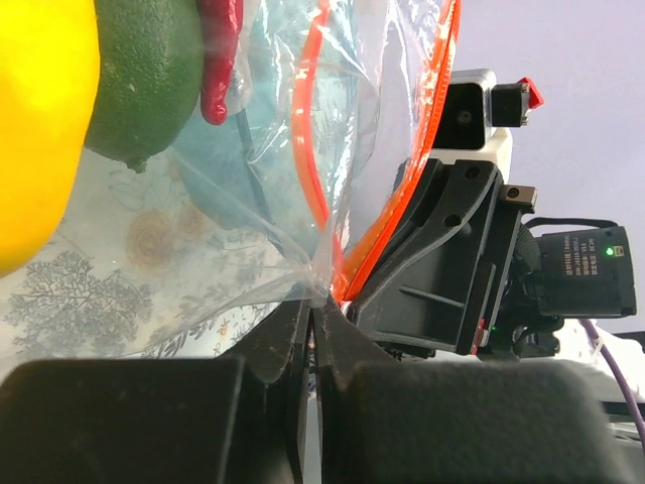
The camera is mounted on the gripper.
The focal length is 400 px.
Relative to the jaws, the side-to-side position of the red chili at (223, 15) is 3.3 cm to the left.
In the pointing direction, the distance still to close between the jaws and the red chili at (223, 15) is 7.4 cm.
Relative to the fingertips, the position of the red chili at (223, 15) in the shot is higher.
